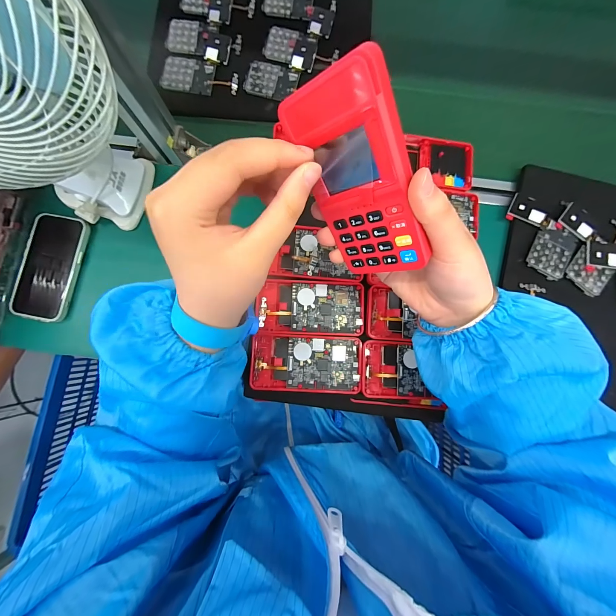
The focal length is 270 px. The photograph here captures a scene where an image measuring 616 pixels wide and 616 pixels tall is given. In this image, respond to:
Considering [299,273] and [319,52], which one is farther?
[319,52]

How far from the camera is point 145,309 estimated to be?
19.9cm

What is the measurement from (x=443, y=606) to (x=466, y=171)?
1.356 feet

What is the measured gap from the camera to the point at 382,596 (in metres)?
0.150

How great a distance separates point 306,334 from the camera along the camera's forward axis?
0.988ft

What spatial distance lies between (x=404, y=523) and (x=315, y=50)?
62.4 cm

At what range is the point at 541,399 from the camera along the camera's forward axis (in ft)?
0.671

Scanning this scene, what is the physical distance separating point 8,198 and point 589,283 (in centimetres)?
82.2

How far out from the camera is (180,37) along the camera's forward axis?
42.8 centimetres

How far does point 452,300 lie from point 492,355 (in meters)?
0.048

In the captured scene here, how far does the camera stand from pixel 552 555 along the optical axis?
15.3 centimetres

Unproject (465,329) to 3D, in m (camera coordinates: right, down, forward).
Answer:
(0.120, 0.016, 0.204)

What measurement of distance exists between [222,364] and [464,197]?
1.113 ft

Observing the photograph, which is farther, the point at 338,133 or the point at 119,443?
the point at 119,443

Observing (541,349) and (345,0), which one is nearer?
(541,349)

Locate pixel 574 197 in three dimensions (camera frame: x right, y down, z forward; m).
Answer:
(0.377, -0.156, 0.378)

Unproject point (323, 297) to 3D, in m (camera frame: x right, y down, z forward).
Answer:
(0.018, -0.013, 0.307)

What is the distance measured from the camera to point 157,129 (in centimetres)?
34.2

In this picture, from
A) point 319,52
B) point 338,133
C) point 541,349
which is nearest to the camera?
point 338,133

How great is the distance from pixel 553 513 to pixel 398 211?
0.213 meters

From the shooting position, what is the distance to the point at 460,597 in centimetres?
17.0

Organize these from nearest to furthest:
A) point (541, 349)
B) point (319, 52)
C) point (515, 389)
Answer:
point (541, 349) → point (515, 389) → point (319, 52)

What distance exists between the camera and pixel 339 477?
27.8cm
